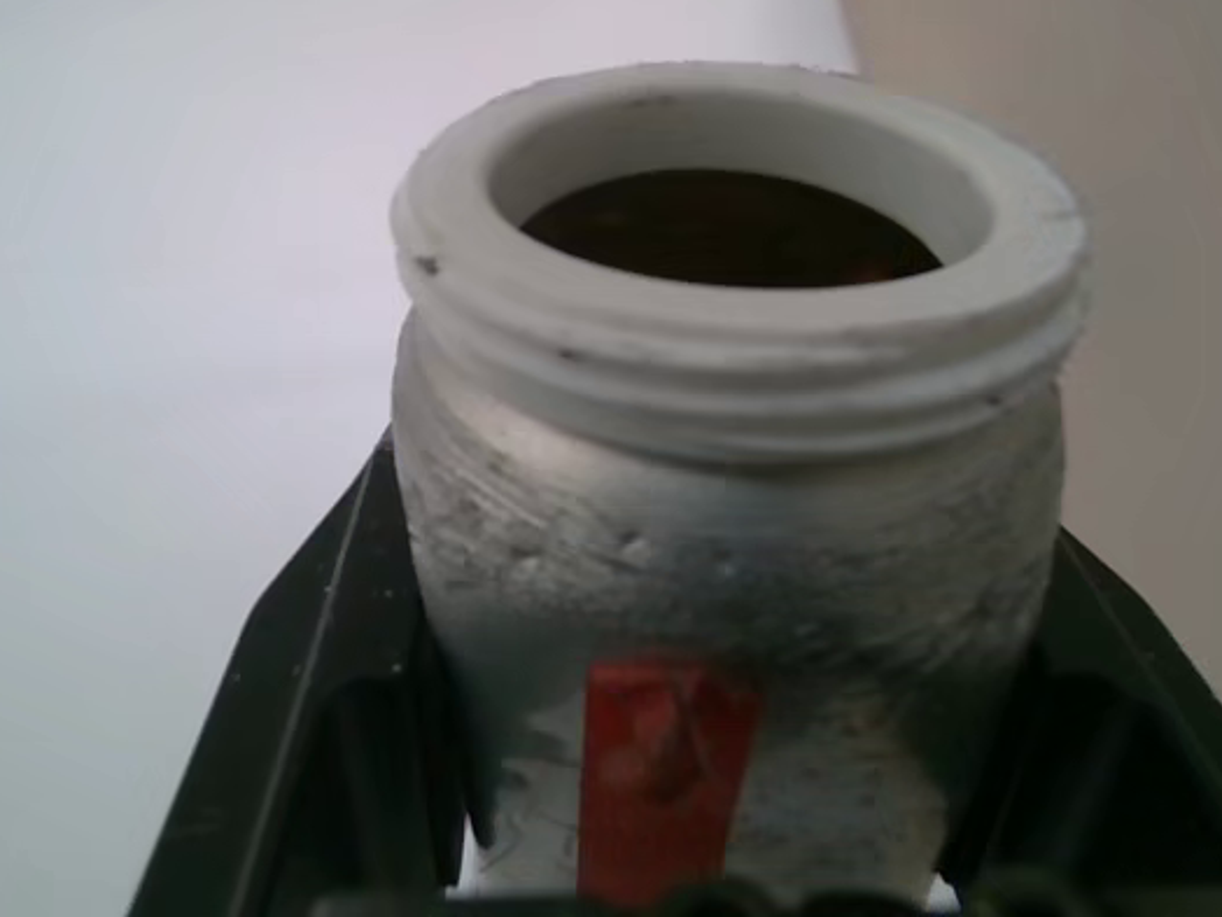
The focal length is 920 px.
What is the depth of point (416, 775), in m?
0.063
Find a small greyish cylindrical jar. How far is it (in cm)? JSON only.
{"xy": [698, 439], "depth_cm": 5.1}
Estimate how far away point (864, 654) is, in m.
0.055
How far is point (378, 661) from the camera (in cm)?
6.0
